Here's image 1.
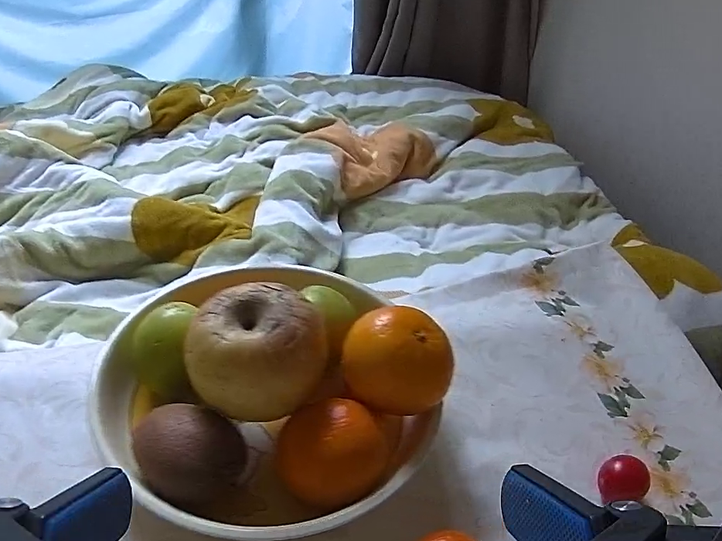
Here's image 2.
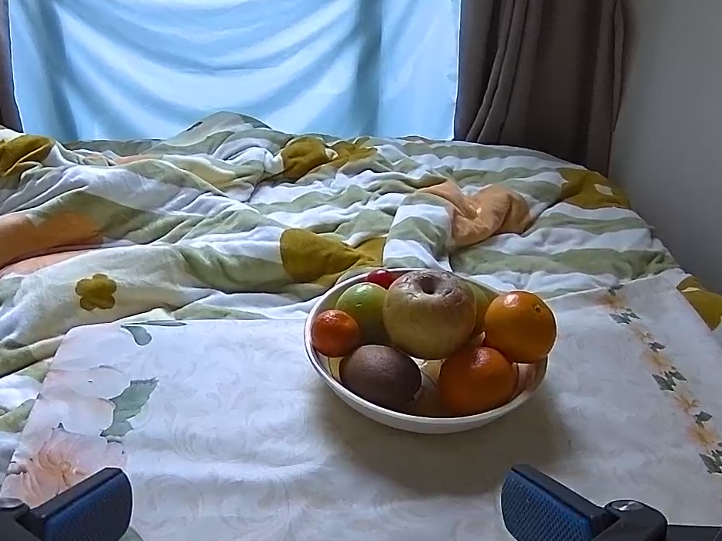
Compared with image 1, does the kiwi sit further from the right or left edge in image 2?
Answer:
left
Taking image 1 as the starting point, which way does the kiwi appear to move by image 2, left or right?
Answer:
right
